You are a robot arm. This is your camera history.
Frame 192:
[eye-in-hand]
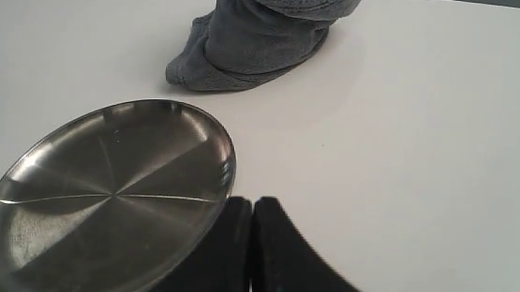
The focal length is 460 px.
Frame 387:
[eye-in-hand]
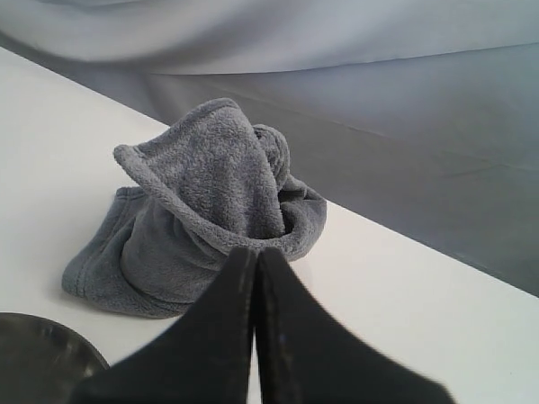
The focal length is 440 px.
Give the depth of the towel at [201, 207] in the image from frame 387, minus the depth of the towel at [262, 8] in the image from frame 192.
-12.3 cm
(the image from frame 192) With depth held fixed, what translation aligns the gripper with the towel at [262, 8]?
right: 2.0 cm; up: 1.8 cm
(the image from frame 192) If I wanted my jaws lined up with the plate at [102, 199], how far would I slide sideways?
left: 14.4 cm
